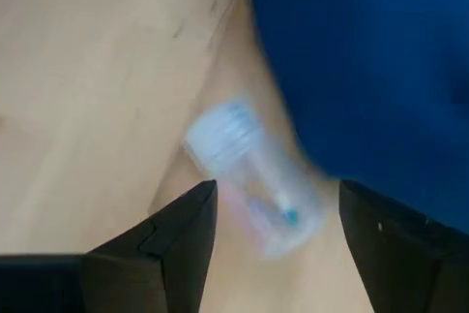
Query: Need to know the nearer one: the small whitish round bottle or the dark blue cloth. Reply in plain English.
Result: I'd say the dark blue cloth.
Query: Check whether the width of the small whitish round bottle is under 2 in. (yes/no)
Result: yes
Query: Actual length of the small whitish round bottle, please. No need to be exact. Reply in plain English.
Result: Somewhere around 3 in.
